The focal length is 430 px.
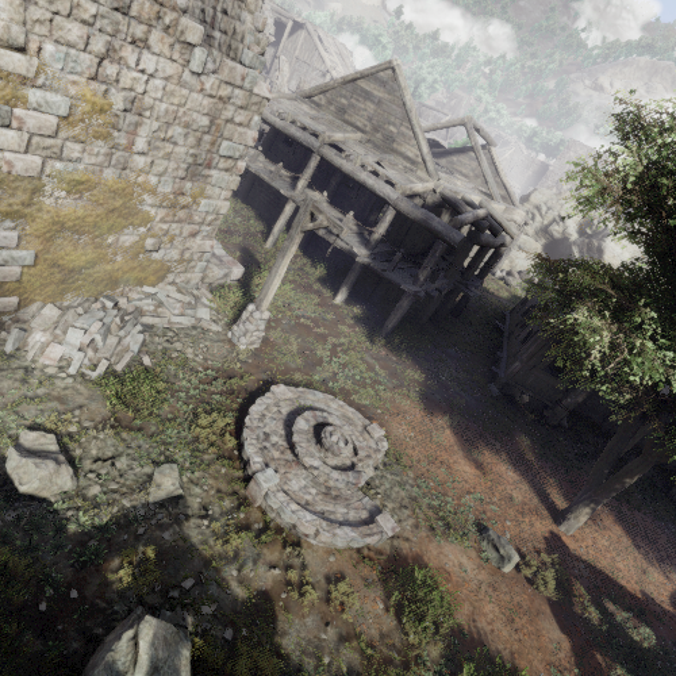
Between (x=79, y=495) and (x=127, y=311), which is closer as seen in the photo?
(x=79, y=495)

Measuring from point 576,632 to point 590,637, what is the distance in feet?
0.96

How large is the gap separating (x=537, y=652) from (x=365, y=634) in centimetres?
374

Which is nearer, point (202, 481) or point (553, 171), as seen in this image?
point (202, 481)

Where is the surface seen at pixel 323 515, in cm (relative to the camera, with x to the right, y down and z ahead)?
(-32, 352, 887)

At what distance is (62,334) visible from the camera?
9.49m

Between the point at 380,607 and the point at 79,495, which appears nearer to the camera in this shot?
the point at 79,495

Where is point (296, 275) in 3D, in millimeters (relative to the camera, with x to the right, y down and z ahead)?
(-1827, -2742, 18386)

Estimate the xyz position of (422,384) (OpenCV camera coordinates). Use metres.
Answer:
(2.89, 1.58, 15.62)

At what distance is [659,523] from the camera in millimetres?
14832

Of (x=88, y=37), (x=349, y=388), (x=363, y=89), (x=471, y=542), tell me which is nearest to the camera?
(x=88, y=37)

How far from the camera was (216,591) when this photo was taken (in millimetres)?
7182

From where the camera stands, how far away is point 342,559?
8.74 m

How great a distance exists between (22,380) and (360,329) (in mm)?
11123

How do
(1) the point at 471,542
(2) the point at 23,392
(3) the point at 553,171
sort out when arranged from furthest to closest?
(3) the point at 553,171 → (1) the point at 471,542 → (2) the point at 23,392

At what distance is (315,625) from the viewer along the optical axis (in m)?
7.52

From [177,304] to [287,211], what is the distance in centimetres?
801

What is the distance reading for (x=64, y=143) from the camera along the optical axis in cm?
788

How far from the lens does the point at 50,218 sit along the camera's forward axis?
8638mm

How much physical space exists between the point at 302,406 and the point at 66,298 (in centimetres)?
650

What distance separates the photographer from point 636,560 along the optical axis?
42.4 feet

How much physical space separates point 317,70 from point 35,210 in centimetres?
4054

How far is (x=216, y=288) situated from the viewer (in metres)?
14.7
